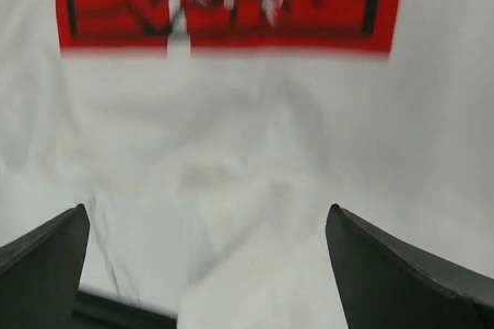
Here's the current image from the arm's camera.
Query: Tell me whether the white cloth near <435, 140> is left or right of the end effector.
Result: Right for the white cloth near <435, 140>.
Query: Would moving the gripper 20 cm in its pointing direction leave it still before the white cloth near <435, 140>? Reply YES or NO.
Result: NO
